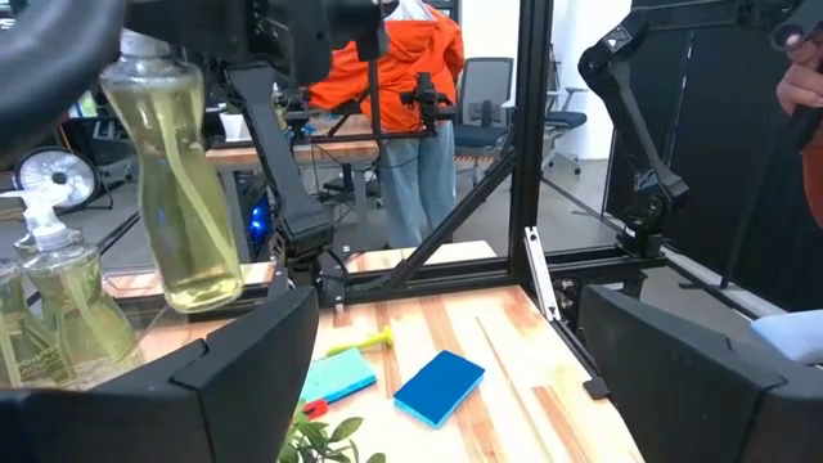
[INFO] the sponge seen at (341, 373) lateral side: Left.
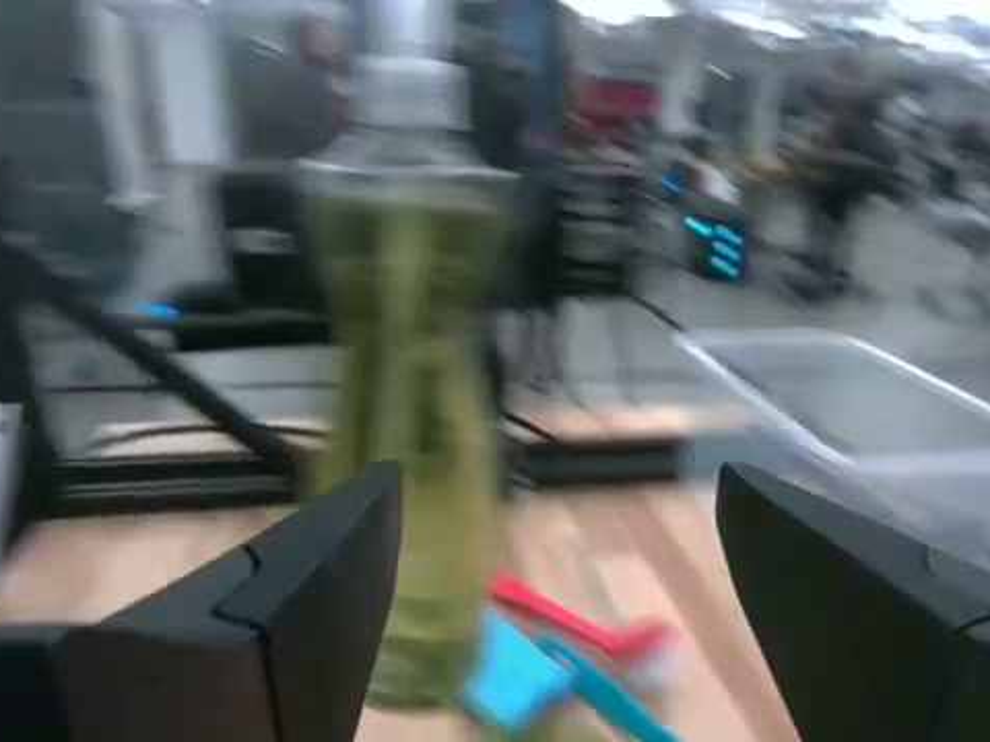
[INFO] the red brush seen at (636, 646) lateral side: Right.
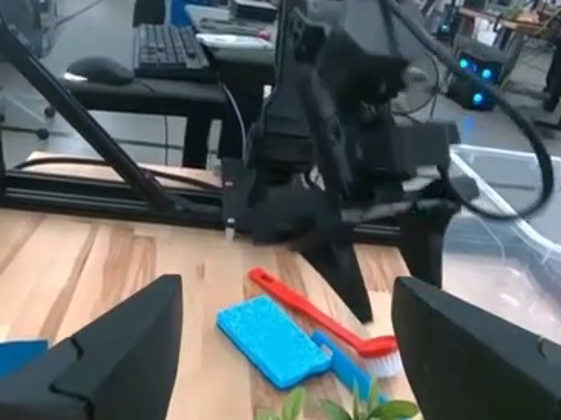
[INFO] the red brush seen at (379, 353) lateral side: Right.
